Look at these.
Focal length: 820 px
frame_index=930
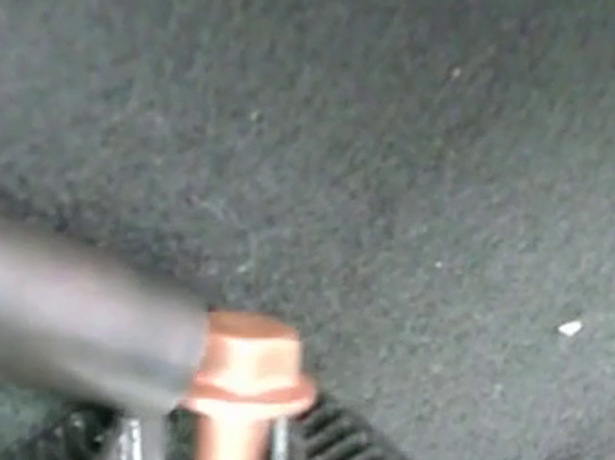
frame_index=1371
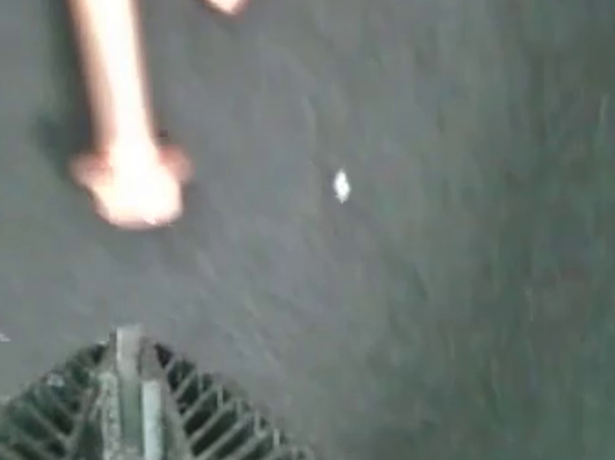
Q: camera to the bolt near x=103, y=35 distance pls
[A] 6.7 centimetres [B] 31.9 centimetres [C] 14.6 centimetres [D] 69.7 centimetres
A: C
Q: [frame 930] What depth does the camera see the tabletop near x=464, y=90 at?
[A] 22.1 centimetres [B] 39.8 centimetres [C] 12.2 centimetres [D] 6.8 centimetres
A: C
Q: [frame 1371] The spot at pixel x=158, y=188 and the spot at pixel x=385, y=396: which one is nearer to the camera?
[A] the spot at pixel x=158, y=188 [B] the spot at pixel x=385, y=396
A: A
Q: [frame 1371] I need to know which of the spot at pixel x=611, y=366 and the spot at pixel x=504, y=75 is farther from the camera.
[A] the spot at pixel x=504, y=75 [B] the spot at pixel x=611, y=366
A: B
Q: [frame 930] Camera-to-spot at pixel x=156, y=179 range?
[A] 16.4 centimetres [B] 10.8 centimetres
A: B
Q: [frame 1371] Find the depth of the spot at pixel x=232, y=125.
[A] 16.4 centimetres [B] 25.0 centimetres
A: A
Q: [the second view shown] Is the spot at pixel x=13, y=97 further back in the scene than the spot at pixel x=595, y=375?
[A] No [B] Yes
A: A
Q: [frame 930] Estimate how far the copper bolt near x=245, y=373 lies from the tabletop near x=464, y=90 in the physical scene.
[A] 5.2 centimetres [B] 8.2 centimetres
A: A
